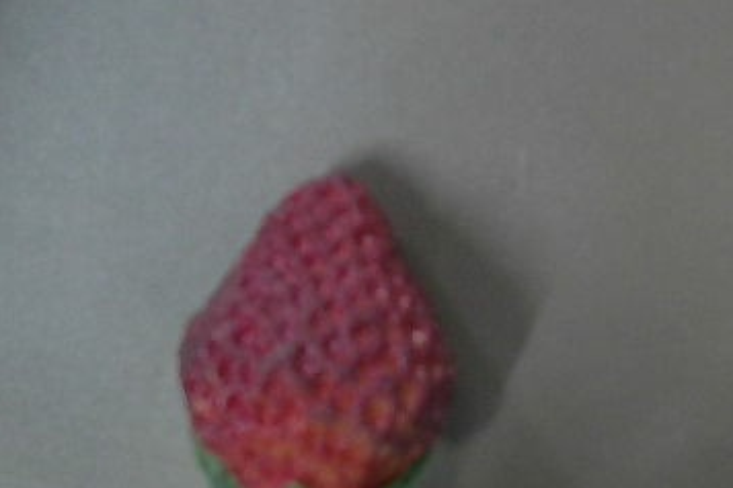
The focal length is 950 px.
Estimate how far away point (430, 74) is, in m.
0.11
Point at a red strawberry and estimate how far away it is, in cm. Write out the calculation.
Pixel: (313, 357)
Edges: (192, 419), (427, 302)
Apparent size = √((427 − 192)² + (419 − 302)²) = 263 px
Actual size ≈ 2.9 cm
Depth = focal length × actual size / apparent size = 950 × 2.9 / 263 = 10.5 cm
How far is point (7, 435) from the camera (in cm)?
14.0
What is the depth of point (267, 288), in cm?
10.2
